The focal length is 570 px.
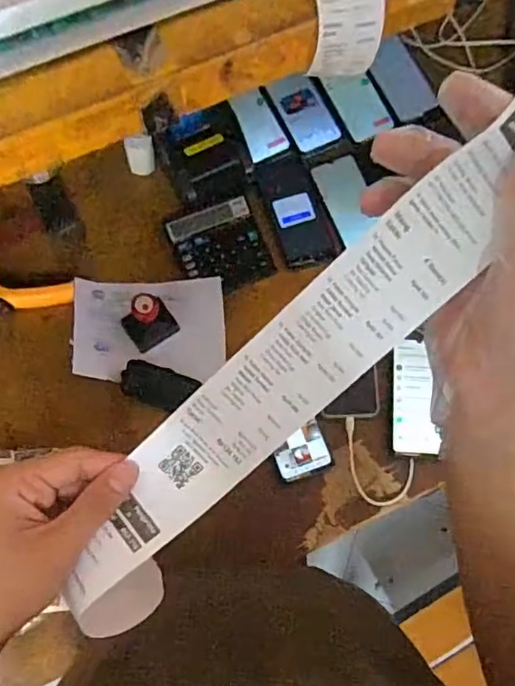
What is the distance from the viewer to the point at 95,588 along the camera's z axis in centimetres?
31.3

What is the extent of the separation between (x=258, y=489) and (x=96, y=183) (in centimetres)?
50.0

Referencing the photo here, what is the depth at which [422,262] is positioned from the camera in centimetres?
31.5

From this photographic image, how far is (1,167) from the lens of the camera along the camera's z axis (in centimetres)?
46.0

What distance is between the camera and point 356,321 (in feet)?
1.051

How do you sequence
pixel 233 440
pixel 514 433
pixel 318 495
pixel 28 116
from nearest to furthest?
pixel 514 433
pixel 233 440
pixel 28 116
pixel 318 495

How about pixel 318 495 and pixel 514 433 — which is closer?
pixel 514 433

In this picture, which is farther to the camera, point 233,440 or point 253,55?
point 253,55

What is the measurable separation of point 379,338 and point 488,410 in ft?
0.231

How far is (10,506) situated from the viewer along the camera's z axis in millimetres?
309

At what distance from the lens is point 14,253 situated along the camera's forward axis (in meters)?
0.878

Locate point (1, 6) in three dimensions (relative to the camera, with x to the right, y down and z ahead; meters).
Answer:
(-0.181, -0.227, 0.461)

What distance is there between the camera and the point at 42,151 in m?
0.464

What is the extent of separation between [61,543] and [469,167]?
29.7 cm

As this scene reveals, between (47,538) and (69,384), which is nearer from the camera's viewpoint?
(47,538)

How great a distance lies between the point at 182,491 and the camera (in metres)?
0.335

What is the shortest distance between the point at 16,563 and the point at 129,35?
38.3 centimetres

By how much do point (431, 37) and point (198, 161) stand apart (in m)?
0.452

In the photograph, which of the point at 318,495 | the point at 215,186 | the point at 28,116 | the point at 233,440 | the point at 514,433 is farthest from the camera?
the point at 215,186

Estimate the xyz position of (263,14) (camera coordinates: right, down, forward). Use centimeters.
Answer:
(0.4, -23.4, 48.5)

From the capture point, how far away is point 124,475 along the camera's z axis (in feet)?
1.093

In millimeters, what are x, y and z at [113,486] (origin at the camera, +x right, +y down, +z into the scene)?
(-86, 88, 330)

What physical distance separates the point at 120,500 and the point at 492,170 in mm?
267
